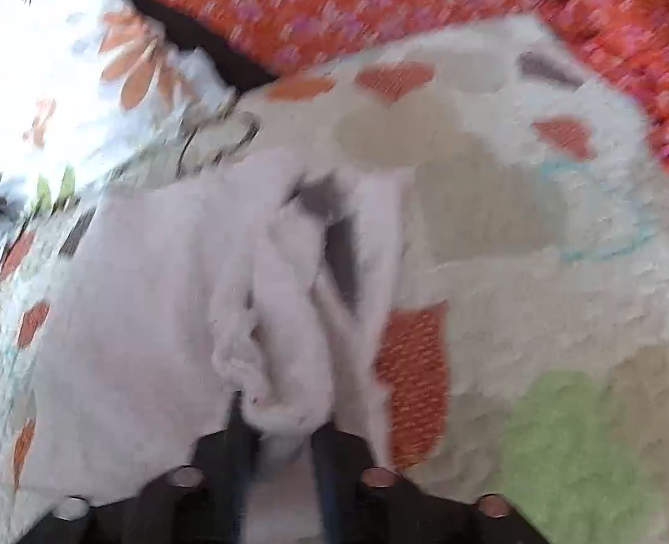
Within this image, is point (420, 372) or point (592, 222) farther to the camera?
point (592, 222)

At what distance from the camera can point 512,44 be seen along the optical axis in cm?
36.7

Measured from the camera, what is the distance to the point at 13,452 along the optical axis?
208 millimetres

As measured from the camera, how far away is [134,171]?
41.3 centimetres

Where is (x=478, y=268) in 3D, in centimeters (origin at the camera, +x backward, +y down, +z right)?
(-21.6, -0.3, 8.5)

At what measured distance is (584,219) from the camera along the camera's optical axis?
21.5cm

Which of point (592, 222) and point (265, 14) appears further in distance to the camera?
point (265, 14)

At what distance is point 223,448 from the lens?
8.9 centimetres

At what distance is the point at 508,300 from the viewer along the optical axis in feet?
0.650

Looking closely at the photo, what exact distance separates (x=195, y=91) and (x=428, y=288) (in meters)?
0.400

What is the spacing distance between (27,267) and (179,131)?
0.891 feet

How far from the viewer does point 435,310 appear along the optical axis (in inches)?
8.12

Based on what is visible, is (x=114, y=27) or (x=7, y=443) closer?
(x=7, y=443)

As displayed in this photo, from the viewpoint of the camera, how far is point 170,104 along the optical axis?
1.360 ft

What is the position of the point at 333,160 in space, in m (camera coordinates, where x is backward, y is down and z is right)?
(-0.307, -0.092, 0.001)

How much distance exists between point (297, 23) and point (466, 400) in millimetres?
488

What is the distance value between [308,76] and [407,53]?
125mm
